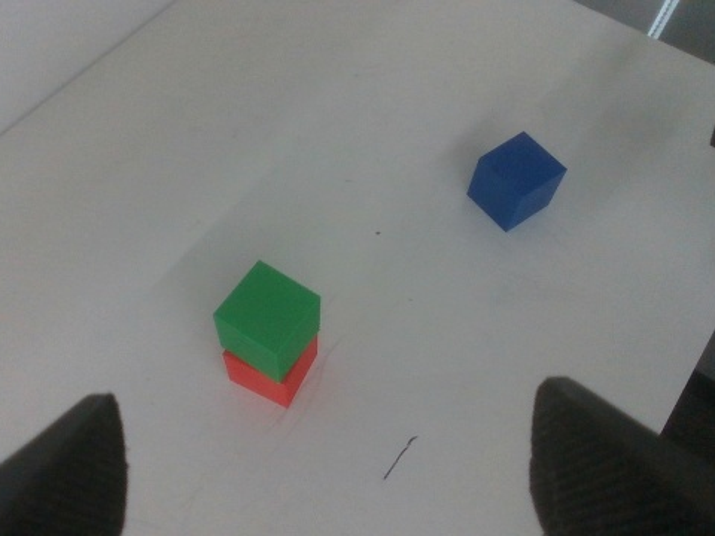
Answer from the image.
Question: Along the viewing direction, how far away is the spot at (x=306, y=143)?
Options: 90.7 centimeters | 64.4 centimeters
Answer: 64.4 centimeters

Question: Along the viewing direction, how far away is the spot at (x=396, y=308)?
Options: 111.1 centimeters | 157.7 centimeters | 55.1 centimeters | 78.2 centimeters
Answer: 55.1 centimeters

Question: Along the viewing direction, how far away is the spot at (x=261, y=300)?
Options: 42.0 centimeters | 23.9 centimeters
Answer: 42.0 centimeters

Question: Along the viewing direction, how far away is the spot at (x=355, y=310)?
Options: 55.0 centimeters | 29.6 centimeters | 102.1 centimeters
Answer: 55.0 centimeters

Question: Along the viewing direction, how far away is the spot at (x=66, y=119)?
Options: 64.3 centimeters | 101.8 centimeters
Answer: 64.3 centimeters

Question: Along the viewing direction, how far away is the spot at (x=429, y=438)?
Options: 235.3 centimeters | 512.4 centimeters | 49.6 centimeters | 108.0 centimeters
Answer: 49.6 centimeters

